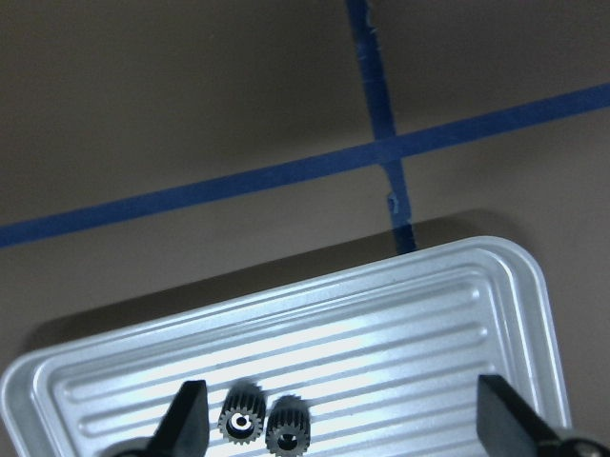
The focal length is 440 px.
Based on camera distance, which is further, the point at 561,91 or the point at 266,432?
the point at 266,432

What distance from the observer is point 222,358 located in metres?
0.217

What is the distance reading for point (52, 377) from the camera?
220mm

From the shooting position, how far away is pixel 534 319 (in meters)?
0.205

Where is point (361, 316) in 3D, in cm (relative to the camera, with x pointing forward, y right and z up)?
(21.1, 2.6, -4.1)

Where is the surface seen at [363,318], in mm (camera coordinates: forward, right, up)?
(211, 27, -42)

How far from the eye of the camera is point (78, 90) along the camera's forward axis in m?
0.199

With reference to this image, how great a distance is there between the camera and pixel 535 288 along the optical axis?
0.656 feet

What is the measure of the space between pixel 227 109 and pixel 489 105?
11.6 cm

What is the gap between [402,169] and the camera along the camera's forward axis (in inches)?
7.86

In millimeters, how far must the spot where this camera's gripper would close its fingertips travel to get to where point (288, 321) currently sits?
58

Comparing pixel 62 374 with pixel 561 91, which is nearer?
pixel 561 91

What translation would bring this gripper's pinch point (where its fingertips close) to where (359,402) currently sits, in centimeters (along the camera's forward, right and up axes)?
(5.9, 1.4, -2.8)

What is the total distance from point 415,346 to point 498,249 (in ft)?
0.195

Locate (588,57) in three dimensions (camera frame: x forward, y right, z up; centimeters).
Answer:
(18.9, 12.1, 7.4)

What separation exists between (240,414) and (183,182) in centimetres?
11.4

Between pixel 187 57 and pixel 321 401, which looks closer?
pixel 187 57

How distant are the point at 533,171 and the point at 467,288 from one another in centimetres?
6.0

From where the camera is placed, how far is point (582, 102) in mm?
192

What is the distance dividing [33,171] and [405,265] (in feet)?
0.583

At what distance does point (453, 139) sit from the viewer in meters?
0.197

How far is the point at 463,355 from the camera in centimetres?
21.3

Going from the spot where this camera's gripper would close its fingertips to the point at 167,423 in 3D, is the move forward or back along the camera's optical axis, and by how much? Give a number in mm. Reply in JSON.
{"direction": "back", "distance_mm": 42}

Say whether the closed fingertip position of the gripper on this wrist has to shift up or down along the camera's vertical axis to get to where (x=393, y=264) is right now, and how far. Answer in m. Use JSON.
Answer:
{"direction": "up", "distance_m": 0.042}

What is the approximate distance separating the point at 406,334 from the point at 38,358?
17.6cm
